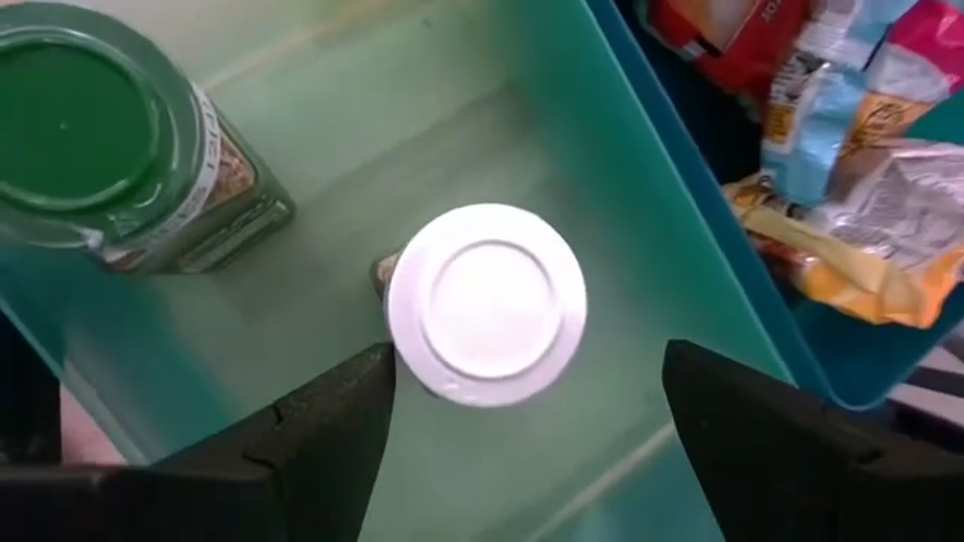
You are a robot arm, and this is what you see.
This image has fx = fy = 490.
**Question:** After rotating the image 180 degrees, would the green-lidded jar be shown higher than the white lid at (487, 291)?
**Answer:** No.

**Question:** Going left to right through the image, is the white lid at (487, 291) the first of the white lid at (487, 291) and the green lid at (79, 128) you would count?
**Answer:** No.

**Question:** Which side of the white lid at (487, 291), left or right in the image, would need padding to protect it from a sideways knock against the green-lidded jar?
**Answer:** Left.

